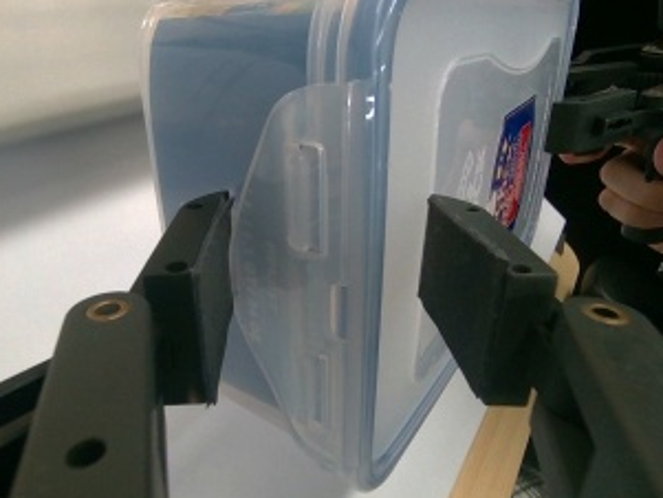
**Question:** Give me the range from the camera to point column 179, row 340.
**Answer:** Roughly 3.1 in

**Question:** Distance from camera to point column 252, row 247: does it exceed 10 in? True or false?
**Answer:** False

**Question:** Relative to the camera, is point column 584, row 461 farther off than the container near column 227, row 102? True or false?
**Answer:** False

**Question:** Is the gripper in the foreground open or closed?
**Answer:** It is open.

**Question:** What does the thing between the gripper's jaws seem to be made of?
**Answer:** It seems to be made of clear plastic.

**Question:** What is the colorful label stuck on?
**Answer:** The colorful label is on the lid of the plastic container.

